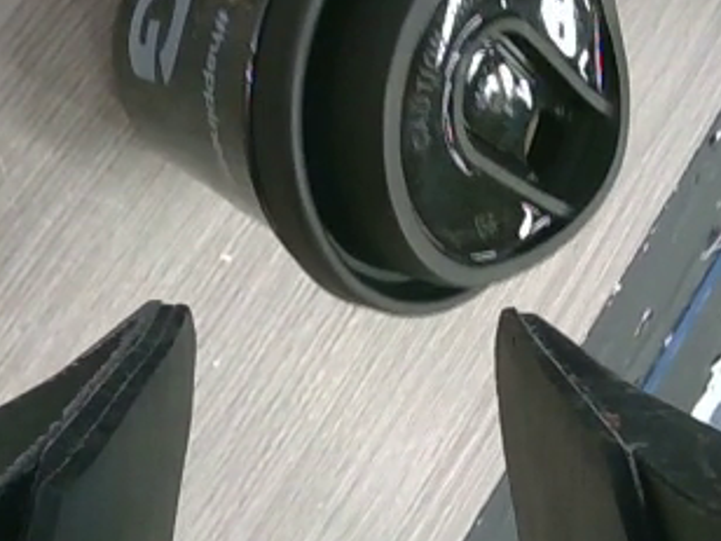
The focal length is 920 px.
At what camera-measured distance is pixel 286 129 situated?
14.9 cm

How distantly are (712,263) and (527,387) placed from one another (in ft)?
1.166

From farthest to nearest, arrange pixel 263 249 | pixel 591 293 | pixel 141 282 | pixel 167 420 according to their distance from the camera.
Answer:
pixel 591 293, pixel 263 249, pixel 141 282, pixel 167 420

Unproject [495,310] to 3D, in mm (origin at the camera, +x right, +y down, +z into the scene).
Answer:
(51, 15, 354)

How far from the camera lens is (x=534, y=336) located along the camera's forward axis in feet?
0.414

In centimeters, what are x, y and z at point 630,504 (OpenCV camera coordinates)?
(2.3, 2.0, 8.0)

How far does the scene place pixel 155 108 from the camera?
204 mm

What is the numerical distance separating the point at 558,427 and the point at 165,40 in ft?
0.408

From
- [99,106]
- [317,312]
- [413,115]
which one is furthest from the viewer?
[317,312]

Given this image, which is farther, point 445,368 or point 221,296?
point 445,368

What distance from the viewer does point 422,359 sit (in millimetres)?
335

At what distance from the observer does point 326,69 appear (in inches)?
5.93

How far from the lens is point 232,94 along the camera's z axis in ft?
0.524

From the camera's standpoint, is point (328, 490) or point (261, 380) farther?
point (328, 490)

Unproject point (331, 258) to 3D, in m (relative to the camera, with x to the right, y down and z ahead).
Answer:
(-0.005, -0.002, 0.161)

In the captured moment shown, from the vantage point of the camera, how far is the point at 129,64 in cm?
21.2

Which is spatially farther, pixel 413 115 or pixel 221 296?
pixel 221 296

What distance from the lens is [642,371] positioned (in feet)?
1.415

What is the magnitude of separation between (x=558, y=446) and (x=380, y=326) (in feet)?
0.703

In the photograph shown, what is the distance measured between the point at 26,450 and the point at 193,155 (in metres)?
0.113

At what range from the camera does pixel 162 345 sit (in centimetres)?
12.3

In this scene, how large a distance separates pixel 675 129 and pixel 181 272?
0.240 meters
